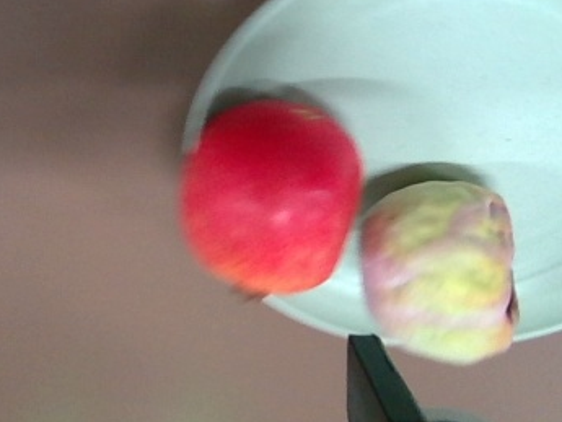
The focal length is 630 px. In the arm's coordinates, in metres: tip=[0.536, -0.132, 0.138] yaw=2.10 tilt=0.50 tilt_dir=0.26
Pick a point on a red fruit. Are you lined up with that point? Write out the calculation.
Red fruit: at (272, 171)
Spot straight below the gripper: (217, 90)
Offset right in the picture ≈ 0.026 m
Offset up in the picture ≈ -0.009 m
Picture right, in the arm's axes = (cos(yaw), sin(yaw)) = (cos(2.10), sin(2.10)) = (-0.505, 0.863)
Picture up, in the arm's axes = (-sin(yaw), cos(yaw)) = (-0.863, -0.505)
Move = offset right × picture right + offset up × picture up = 0.026 × (-0.505, 0.863) + (-0.009) × (-0.863, -0.505) = (-0.005, 0.027) m
New position = tip + move = (0.536, -0.132) + (-0.005, 0.027) = (0.531, -0.105) m
Length of the move = √((-0.005)² + 0.027²) = 0.027 m
Lined up (within 0.02 m)? 0.027 ≥ 0.02, so no
